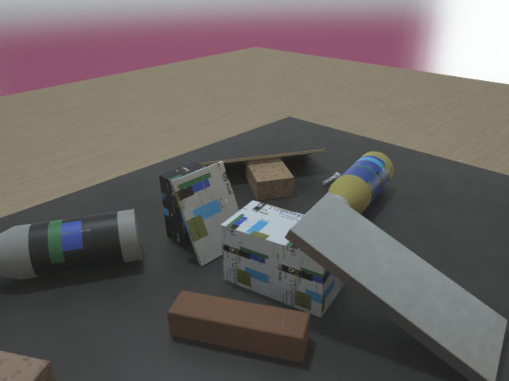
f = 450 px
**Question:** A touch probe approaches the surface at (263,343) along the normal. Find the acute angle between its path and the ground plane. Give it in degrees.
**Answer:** 0

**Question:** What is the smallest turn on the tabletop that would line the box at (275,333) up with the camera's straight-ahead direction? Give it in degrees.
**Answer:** 73

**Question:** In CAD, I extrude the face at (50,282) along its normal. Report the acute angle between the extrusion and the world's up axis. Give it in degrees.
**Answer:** 0

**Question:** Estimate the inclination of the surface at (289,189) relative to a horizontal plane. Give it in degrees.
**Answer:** 90

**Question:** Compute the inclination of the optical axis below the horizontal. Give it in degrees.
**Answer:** 27

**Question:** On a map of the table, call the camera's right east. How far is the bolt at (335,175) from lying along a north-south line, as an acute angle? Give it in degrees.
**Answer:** 47

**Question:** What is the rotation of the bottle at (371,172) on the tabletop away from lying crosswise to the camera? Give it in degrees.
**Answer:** 57

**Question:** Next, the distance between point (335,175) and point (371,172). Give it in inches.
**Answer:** 3

